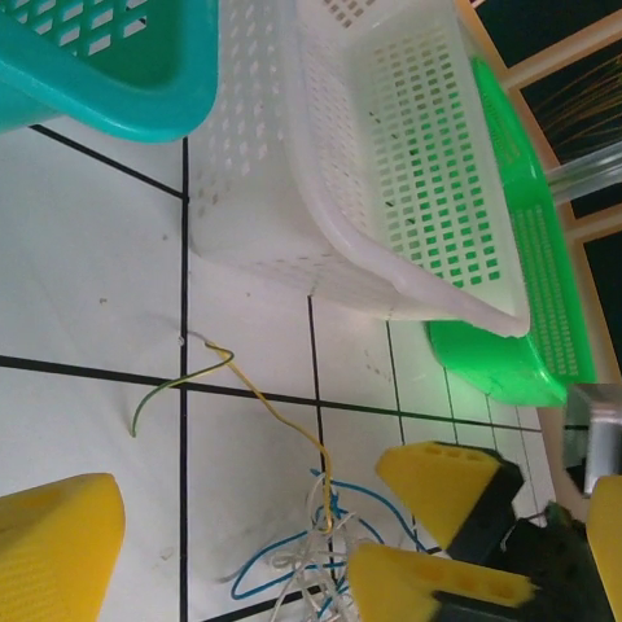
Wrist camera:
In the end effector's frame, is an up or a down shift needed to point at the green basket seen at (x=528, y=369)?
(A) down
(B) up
A
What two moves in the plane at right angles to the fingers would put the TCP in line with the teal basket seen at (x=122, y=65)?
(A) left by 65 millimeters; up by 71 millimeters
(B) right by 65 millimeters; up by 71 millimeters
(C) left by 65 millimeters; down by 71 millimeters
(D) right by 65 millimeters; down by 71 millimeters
A
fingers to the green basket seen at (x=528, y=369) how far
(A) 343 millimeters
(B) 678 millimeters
A
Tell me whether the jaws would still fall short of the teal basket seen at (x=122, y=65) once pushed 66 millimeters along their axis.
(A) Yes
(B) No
A
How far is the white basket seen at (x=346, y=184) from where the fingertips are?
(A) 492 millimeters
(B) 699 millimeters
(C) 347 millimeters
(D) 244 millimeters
C
